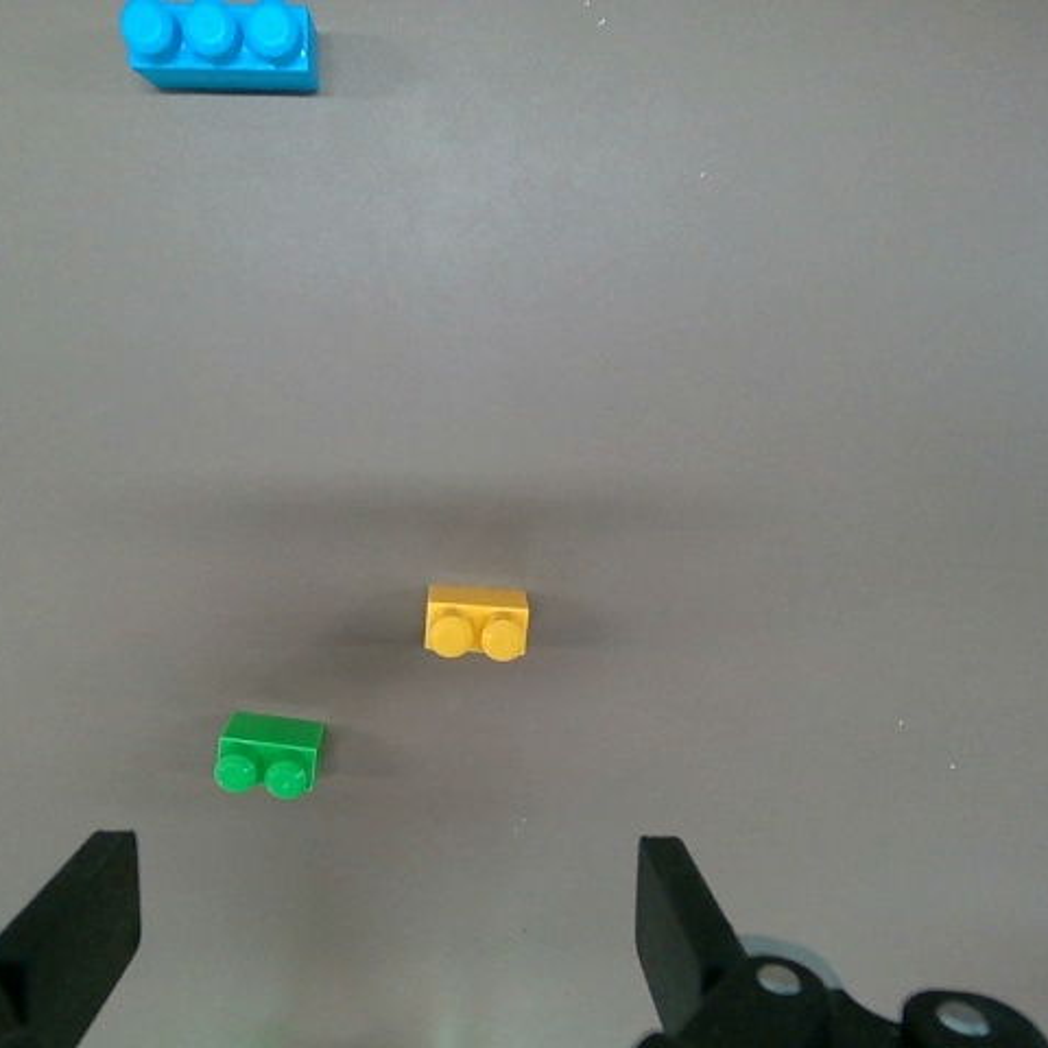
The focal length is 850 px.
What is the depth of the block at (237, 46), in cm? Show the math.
Physical span ~ 9.7 cm
Opposite edges: (127, 46), (315, 46)
Apparent span = 315 - 127 = 188 px
Distance = focal length * physical span / apparent span = 850 * 9.7 / 188 = 43.9 cm
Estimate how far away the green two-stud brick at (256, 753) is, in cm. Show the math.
Physical span ~ 6.2 cm
Opposite edges: (220, 749), (317, 762)
Apparent span = sqrt((317 - 220)**2 + (762 - 749)**2) = 98 px
Distance = focal length * physical span / apparent span = 850 * 6.2 / 98 = 53.8 cm
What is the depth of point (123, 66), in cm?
47.7
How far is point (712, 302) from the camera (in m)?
0.51
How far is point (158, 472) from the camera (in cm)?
53.4
